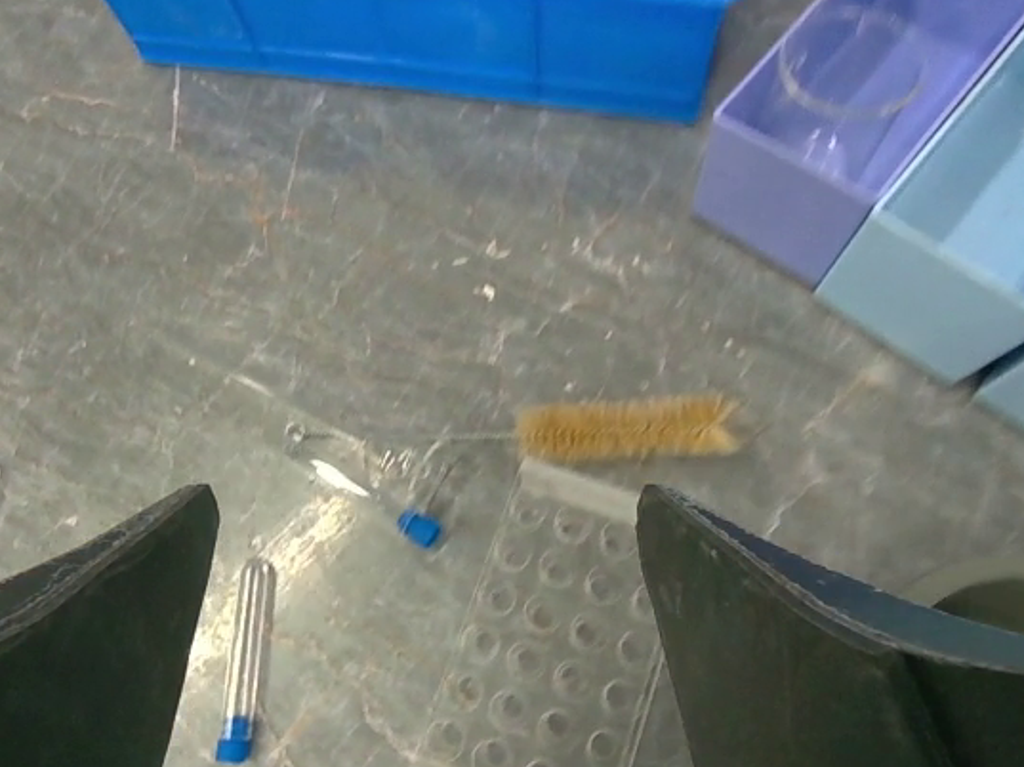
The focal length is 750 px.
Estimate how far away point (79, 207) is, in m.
0.428
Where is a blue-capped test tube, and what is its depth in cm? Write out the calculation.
Location: (258, 579)
Endpoints: (234, 761), (261, 559)
Span in pixels = √((261 - 234)² + (761 - 559)²) = 204 px
Physical span ≈ 8.5 cm
Depth = focal length × physical span / span in pixels = 750 × 8.5 / 204 = 31.2 cm
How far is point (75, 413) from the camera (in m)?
0.382
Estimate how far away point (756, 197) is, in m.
0.329
